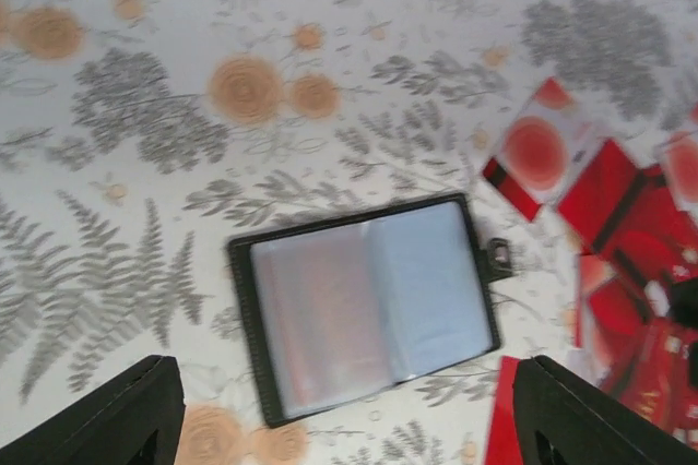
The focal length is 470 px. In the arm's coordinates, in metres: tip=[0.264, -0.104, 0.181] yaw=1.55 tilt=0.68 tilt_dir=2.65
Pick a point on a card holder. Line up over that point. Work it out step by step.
Card holder: at (367, 312)
Going straight down, the gripper lands at: (241, 322)
Gap right in the picture: about 0.070 m
Gap up in the picture: about 0.004 m
Picture right, in the arm's axes = (cos(yaw), sin(yaw)) = (cos(1.55), sin(1.55)) = (0.021, 1.000)
Picture up, in the arm's axes = (-sin(yaw), cos(yaw)) = (-1.000, 0.021)
Move = gap right * picture right + gap up * picture up = 0.070 * (0.021, 1.000) + 0.004 * (-1.000, 0.021) = (-0.003, 0.070) m
Target = tip + move = (0.264, -0.104) + (-0.003, 0.070) = (0.261, -0.034) m
Distance to move = sqrt((-0.003)^2 + 0.070^2) = 0.070 m
Lined up before the move (within 0.02 m)? 0.070 >= 0.02, so no
